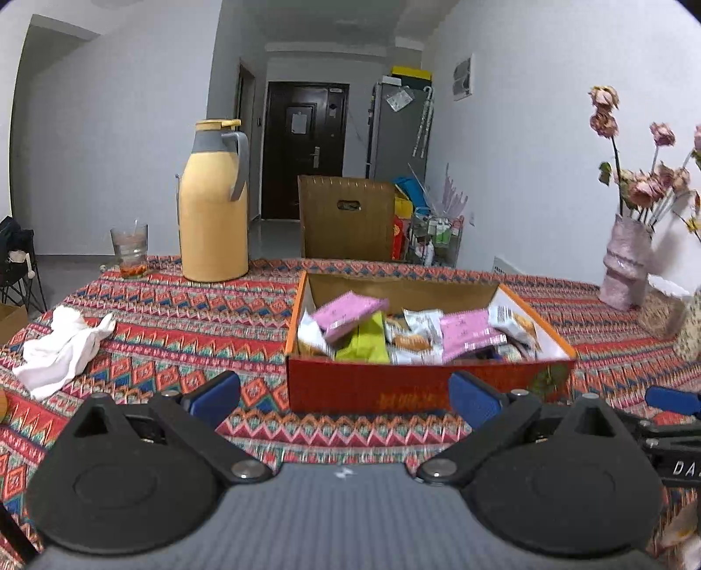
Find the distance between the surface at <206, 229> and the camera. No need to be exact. 0.6 m
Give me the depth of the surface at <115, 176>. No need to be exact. 2.3 m
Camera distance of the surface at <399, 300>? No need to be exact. 0.5 m
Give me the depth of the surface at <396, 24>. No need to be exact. 2.7 m
